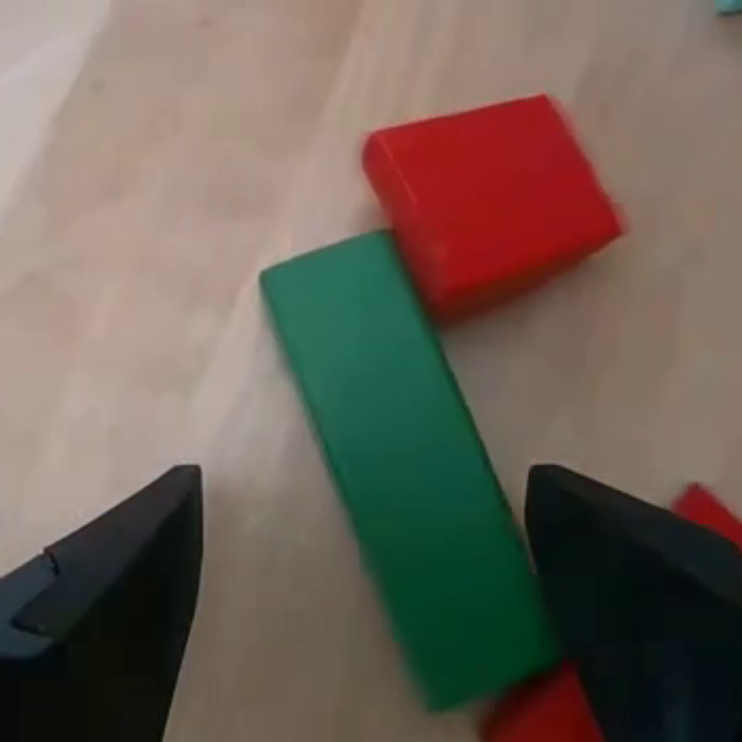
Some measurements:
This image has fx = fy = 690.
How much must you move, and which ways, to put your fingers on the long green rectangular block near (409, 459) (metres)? Right 0.007 m, up 0.008 m, forward 0.001 m.
